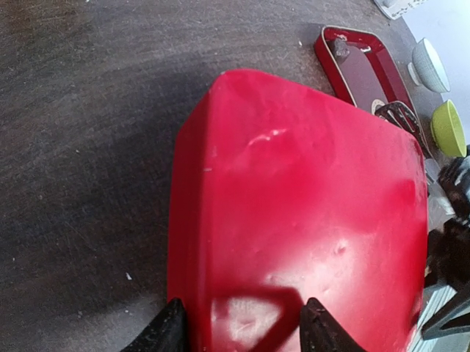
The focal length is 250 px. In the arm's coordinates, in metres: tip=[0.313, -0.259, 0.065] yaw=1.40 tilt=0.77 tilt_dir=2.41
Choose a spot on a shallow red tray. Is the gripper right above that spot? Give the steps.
Shallow red tray: pixel (368, 70)
Where the gripper would land: (243, 311)
Offset right in the image ≈ 0.212 m
Offset up in the image ≈ 0.237 m
Image right, in the arm's axes = (cos(yaw), sin(yaw)) = (cos(1.40), sin(1.40)) = (0.170, 0.985)
Image up, in the arm's axes = (-sin(yaw), cos(yaw)) = (-0.985, 0.170)
Move = offset right × image right + offset up × image up = 0.212 × (0.170, 0.985) + 0.237 × (-0.985, 0.170) = (-0.197, 0.249) m
Target = tip + move = (0.313, -0.259) + (-0.197, 0.249) = (0.116, -0.010) m
Distance to move = √((-0.197)² + 0.249²) = 0.318 m
Lined up (within 0.02 m)? 0.318 ≥ 0.02, so no
